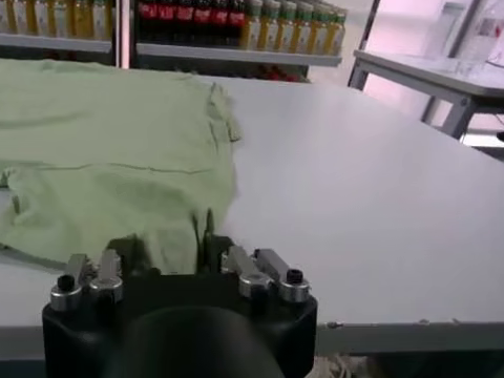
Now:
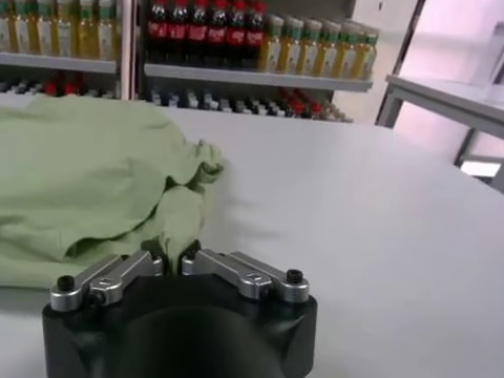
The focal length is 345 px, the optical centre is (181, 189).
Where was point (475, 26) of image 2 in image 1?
[428, 6]
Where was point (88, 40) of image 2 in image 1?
[83, 21]
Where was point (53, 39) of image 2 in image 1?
[50, 20]
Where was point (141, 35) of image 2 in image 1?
[133, 16]
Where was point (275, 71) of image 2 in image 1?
[255, 49]
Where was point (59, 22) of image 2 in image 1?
[55, 4]
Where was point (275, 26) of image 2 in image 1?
[255, 7]
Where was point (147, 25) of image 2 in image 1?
[138, 7]
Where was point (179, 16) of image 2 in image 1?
out of view
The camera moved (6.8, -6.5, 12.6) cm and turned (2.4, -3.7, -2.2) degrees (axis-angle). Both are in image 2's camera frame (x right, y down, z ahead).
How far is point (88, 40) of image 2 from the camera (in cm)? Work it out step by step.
In image 1: (83, 21)
Lens distortion: small
Without the rotation = (83, 21) rotated by (-2.4, 3.7, 2.2) degrees = (114, 38)
Shift in x = 114 − 88 = 26 px
Pixels from centre = 114 − 181 = -67 px
Depth = (focal length × move right − pixels from centre × move ahead) / shift = (345 × 6.8 − (-67) × 12.6) / 26 = (2346 − (-844.2)) / 26 = 3190.2 / 26 = 122.7 cm
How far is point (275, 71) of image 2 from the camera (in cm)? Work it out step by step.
In image 1: (255, 49)
Lens distortion: small
Without the rotation = (255, 49) rotated by (-2.4, 3.7, 2.2) degrees = (282, 67)
Shift in x = 282 − 275 = 7 px, too small to triangulate
Estimated depth ≈ 127.8 cm
